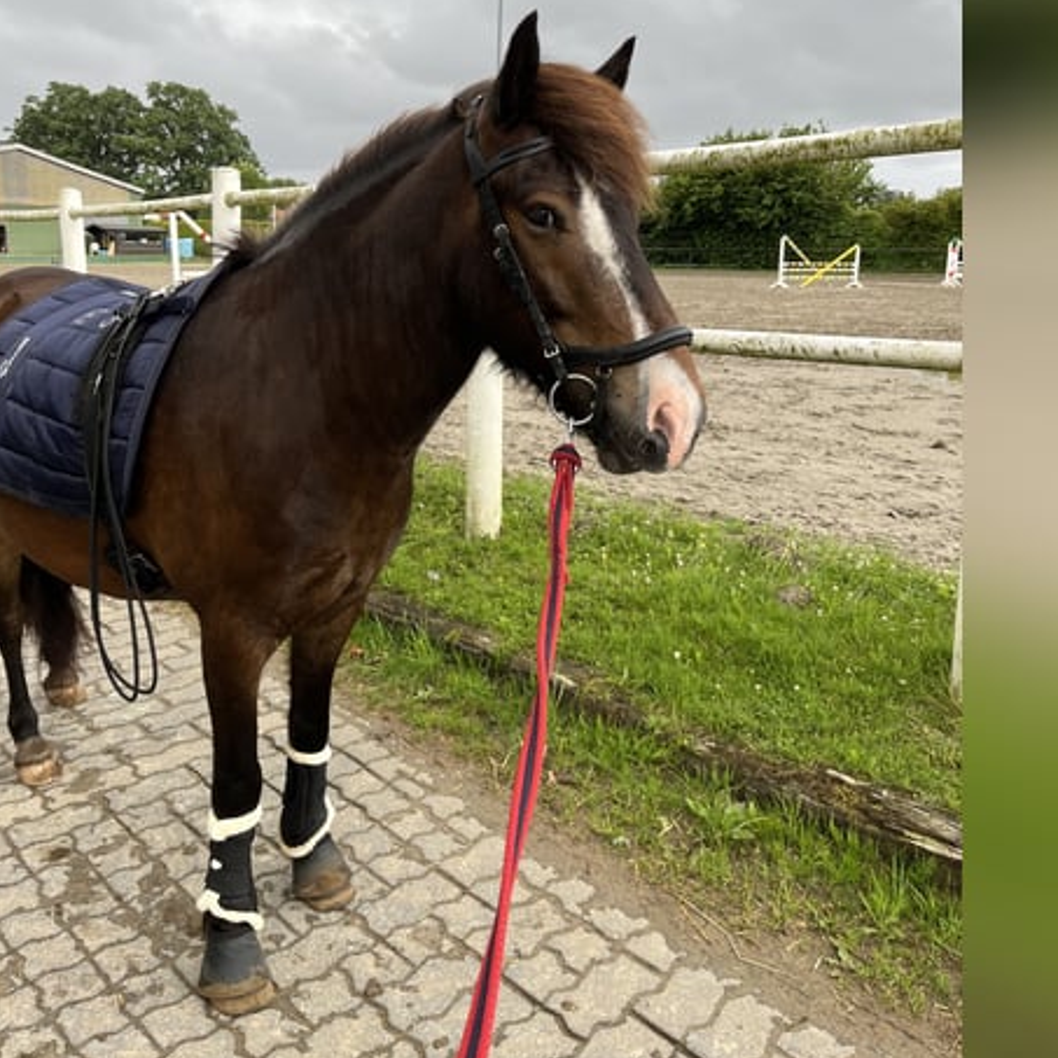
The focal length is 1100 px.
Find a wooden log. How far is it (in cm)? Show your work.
Pixel: (704, 750)
Endpoints: (367, 601), (961, 853)
Size in the image = √((961 - 367)² + (853 - 601)²) = 645 px
True size ≈ 146.1 cm
Depth = focal length × true size / size in the image = 1100 × 146.1 / 645 = 249.2 cm
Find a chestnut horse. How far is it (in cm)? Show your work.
Pixel: (351, 428)
Endpoints: (43, 778), (631, 43)
Size in the image = √((631 - 43)² + (778 - 43)²) = 941 px
True size ≈ 171.3 cm
Depth = focal length × true size / size in the image = 1100 × 171.3 / 941 = 200.2 cm
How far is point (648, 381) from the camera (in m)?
1.649
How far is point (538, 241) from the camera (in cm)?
172.9
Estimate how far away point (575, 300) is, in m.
1.704
